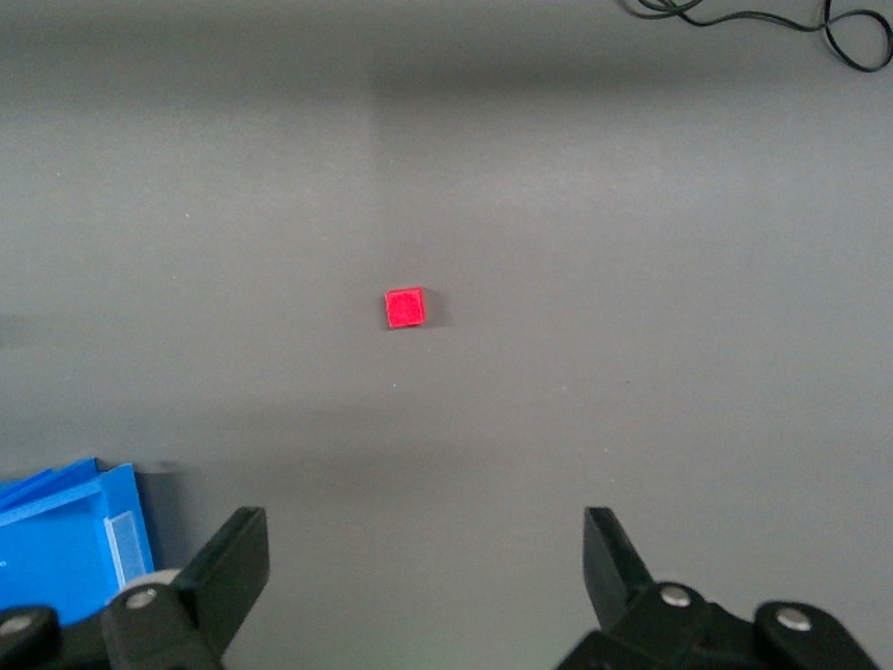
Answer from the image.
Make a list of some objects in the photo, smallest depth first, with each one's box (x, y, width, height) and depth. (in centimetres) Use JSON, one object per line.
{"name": "red cube", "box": [385, 288, 41, 40], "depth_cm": 56.0}
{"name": "blue plastic bin", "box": [0, 459, 153, 166], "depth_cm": 64.7}

